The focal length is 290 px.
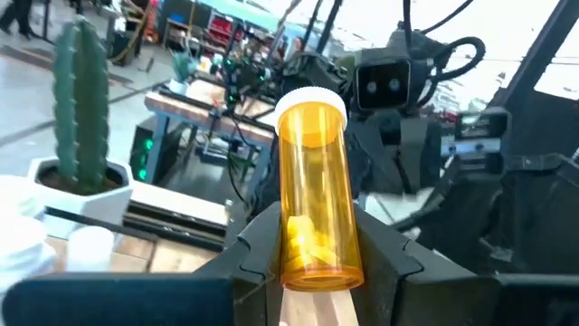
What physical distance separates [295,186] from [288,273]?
0.083 feet

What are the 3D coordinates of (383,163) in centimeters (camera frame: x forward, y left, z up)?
(27.4, -8.6, 0.2)

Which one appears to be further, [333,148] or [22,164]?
[22,164]

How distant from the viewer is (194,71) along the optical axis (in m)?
1.84

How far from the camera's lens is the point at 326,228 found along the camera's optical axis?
0.269ft

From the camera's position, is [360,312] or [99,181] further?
[99,181]

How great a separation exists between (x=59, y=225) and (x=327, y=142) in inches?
15.55

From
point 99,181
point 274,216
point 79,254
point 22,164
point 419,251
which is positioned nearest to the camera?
point 419,251

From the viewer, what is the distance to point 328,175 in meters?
0.09

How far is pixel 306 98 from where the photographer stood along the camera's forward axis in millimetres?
104

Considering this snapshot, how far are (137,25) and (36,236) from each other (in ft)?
17.24

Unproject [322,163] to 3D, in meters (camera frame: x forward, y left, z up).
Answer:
(0.093, -0.010, 0.001)

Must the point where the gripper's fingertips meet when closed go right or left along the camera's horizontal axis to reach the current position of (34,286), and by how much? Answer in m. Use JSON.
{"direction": "left", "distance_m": 0.040}

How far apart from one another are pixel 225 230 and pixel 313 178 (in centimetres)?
59.7

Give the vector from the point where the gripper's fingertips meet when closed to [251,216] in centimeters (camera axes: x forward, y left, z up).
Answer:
(48.5, 9.0, -8.5)

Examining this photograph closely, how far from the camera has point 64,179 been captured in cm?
42.8

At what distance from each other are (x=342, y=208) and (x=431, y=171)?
204mm

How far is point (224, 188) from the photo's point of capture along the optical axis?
2.41 metres

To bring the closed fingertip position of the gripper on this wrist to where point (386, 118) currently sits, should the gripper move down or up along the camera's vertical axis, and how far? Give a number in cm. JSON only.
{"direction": "up", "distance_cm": 6.2}

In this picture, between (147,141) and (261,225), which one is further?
(147,141)

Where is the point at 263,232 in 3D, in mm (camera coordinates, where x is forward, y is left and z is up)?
(78, 7, -18)

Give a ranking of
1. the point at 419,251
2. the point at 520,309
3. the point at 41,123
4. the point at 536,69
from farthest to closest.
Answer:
the point at 41,123 → the point at 536,69 → the point at 419,251 → the point at 520,309

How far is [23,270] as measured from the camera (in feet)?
0.68

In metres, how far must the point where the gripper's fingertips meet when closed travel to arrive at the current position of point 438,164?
0.19

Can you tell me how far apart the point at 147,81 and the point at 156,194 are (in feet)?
13.76

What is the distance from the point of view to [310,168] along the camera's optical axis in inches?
3.62

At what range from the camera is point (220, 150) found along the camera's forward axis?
2.74m
